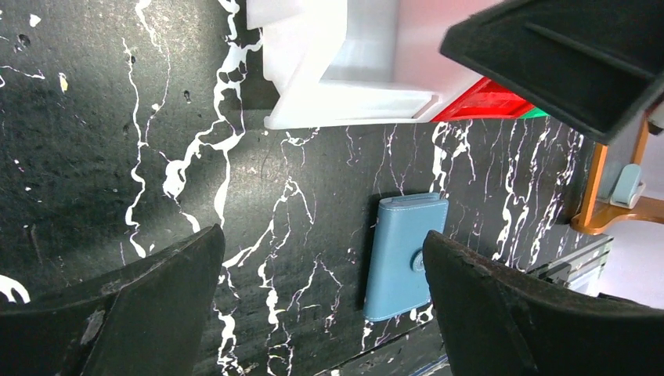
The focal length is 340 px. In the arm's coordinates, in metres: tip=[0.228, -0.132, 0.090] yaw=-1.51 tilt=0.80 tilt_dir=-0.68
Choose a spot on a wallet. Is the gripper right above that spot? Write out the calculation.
Wallet: pixel (413, 213)
Where the gripper would land: (251, 188)
Offset right in the picture ≈ 0.127 m
Offset up in the picture ≈ -0.038 m
Picture right, in the arm's axes = (cos(yaw), sin(yaw)) = (cos(-1.51), sin(-1.51)) = (0.061, -0.998)
Picture up, in the arm's axes = (-sin(yaw), cos(yaw)) = (0.998, 0.061)
Move = offset right × picture right + offset up × picture up = 0.127 × (0.061, -0.998) + (-0.038) × (0.998, 0.061) = (-0.030, -0.129) m
Target = tip + move = (0.228, -0.132) + (-0.030, -0.129) = (0.198, -0.261) m
Length of the move = √((-0.030)² + (-0.129)²) = 0.132 m
Lined up (within 0.02 m)? 0.132 ≥ 0.02, so no
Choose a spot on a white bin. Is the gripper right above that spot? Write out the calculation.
White bin: pixel (358, 70)
Where the gripper would land: (251, 188)
Offset right in the picture ≈ 0.080 m
Offset up in the picture ≈ 0.069 m
Picture right, in the arm's axes = (cos(yaw), sin(yaw)) = (cos(-1.51), sin(-1.51)) = (0.061, -0.998)
Picture up, in the arm's axes = (-sin(yaw), cos(yaw)) = (0.998, 0.061)
Move = offset right × picture right + offset up × picture up = 0.080 × (0.061, -0.998) + 0.069 × (0.998, 0.061) = (0.074, -0.076) m
Target = tip + move = (0.228, -0.132) + (0.074, -0.076) = (0.302, -0.208) m
Length of the move = √(0.074² + (-0.076)²) = 0.106 m
Lined up (within 0.02 m)? 0.106 ≥ 0.02, so no
